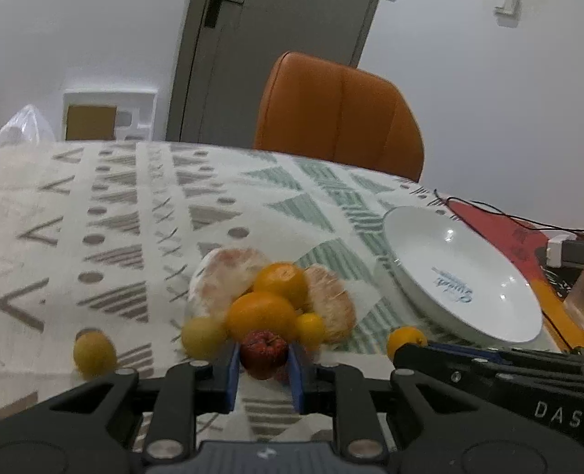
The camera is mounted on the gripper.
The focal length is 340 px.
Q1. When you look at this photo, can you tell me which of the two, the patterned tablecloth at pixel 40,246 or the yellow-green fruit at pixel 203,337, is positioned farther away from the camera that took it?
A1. The patterned tablecloth.

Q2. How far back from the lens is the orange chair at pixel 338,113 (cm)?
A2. 78.3 centimeters.

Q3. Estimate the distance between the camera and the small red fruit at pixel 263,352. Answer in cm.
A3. 12.9 centimeters.

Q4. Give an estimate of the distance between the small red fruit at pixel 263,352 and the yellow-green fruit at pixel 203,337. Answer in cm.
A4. 6.7 centimeters.

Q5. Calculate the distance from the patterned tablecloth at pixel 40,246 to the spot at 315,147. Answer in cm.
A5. 63.6 centimeters.

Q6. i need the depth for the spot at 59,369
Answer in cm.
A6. 14.9 centimeters.

